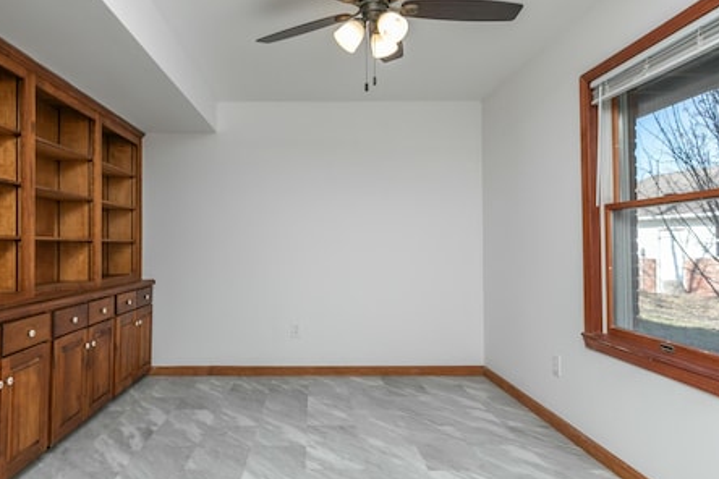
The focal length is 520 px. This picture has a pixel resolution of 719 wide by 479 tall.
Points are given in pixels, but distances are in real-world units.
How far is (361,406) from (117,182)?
9.02 feet

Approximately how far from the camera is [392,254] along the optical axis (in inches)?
180

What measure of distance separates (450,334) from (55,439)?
311 centimetres

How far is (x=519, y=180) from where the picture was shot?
3873mm

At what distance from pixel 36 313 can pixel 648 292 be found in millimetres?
3052

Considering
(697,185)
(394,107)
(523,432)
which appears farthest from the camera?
(394,107)

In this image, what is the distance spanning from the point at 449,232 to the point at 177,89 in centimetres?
258

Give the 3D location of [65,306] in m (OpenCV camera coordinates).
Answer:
(-1.70, 0.39, 2.83)

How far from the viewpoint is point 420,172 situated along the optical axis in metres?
4.61

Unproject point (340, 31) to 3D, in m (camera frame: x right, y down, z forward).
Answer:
(-0.09, -0.91, 2.26)

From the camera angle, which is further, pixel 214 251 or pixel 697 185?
pixel 214 251

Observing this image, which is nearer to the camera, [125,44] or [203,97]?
[125,44]

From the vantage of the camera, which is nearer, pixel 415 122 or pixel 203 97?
pixel 203 97

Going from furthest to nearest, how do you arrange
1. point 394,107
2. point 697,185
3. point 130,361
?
point 394,107
point 130,361
point 697,185

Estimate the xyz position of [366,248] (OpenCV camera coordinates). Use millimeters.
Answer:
(50, 78, 4562)

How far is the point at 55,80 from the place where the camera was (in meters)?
2.84

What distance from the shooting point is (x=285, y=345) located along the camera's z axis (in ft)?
14.7

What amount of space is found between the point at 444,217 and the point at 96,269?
2.85 meters

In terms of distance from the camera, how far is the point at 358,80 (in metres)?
3.94

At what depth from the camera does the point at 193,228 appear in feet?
14.5

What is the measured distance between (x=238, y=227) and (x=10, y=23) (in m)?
2.50

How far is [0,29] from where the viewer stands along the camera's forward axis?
7.27 ft

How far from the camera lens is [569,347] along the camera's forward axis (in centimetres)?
320
